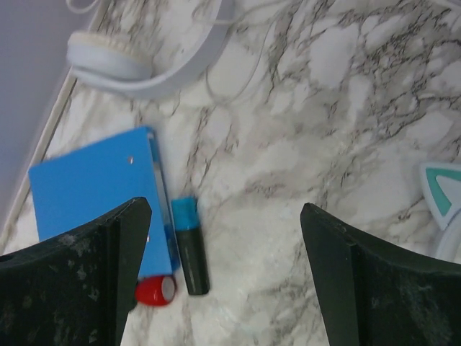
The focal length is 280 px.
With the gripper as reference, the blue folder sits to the left.
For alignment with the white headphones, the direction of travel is left.
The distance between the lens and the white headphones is 26.4 cm.
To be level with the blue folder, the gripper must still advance 13.7 cm.
